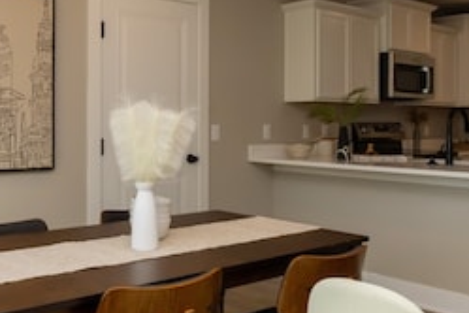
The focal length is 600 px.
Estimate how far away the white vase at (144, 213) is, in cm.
211.9
